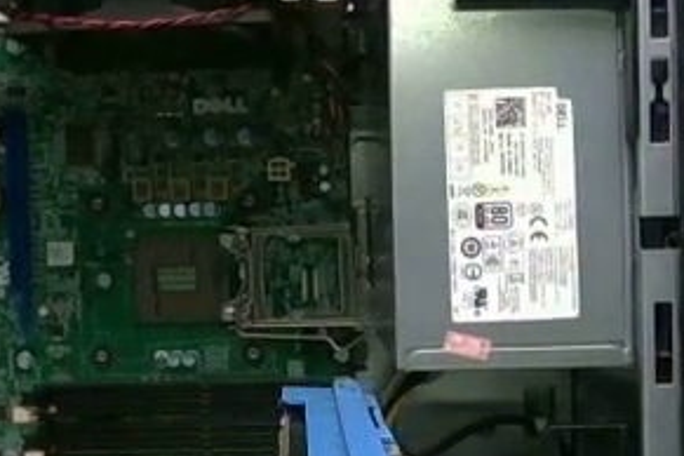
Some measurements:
The horizontal direction the white sticker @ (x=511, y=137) must move in the image to reach the motherboard @ (x=109, y=215) is left.
Pushing the motherboard @ (x=109, y=215) to the white sticker moves it, in depth from the camera, closer
For the motherboard @ (x=109, y=215) versus the white sticker in the camera frame, the vertical direction is down.
